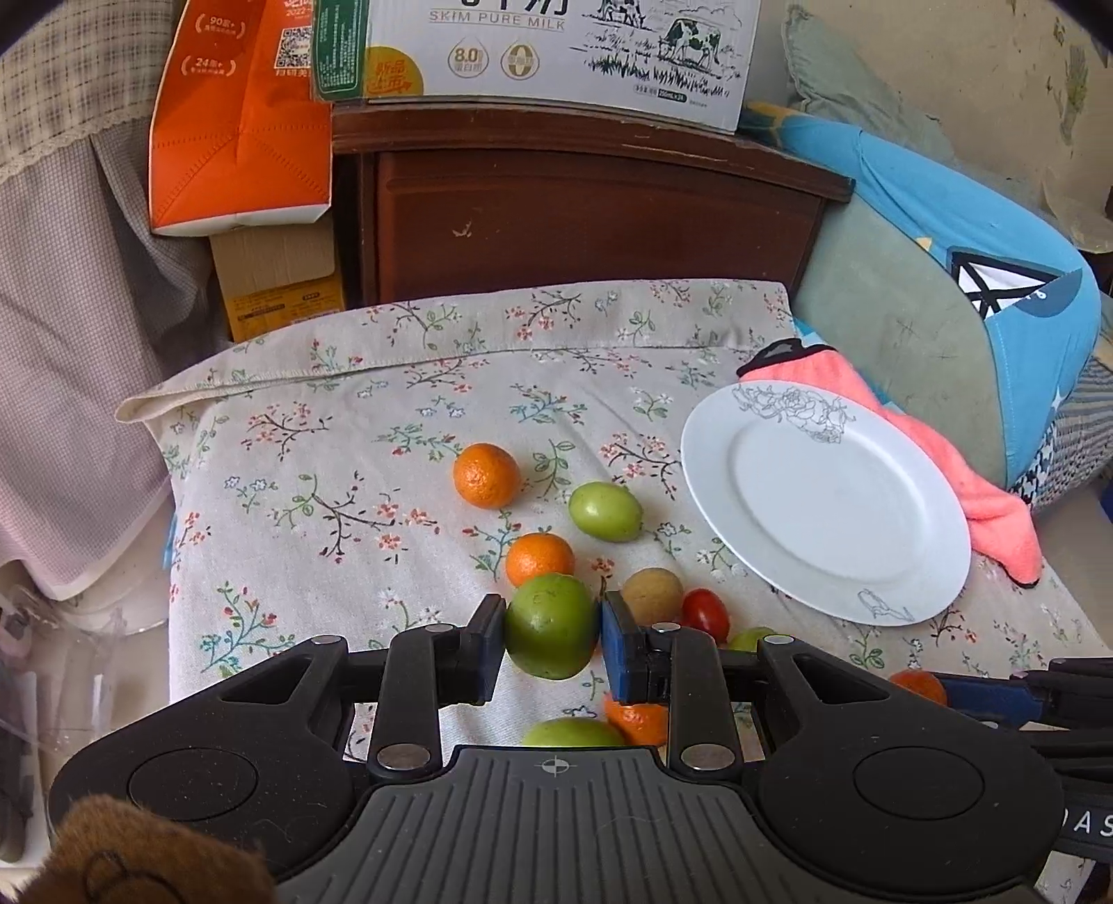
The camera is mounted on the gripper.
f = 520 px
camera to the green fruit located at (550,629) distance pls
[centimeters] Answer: around 13.5 centimeters
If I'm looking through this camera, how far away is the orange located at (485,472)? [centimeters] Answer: around 24.3 centimeters
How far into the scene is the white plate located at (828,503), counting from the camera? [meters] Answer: around 0.285 meters
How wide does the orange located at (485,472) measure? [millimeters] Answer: around 33 millimeters
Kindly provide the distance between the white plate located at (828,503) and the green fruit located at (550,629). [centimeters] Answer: around 22.6 centimeters
